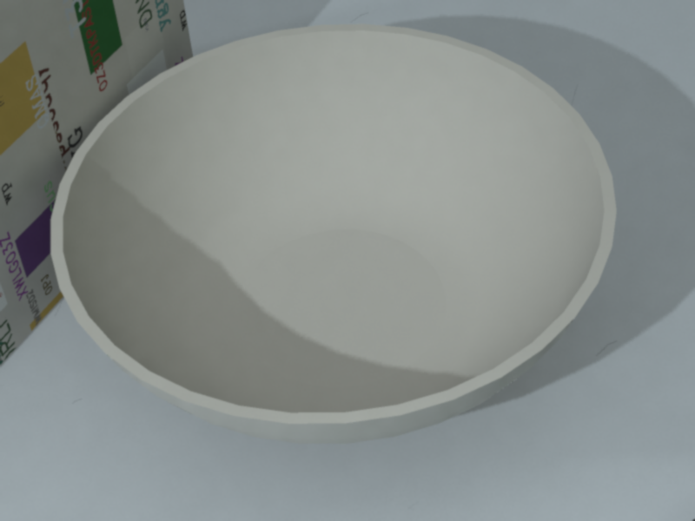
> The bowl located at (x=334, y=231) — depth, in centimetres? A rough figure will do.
Approximately 41 cm.
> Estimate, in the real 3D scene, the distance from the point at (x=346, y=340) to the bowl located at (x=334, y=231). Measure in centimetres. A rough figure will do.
Estimated: 4 cm.
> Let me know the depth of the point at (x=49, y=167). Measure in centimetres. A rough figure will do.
The depth is 38 cm.
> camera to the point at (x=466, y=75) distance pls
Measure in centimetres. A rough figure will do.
The camera is 40 cm from the point at (x=466, y=75).
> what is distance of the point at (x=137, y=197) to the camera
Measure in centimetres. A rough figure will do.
About 40 cm from the camera.
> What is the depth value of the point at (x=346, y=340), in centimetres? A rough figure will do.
Its depth is about 38 cm.
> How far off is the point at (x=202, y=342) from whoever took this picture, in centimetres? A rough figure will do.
Depth: 38 cm.
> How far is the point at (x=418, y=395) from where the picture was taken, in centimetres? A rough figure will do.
Depth: 37 cm.
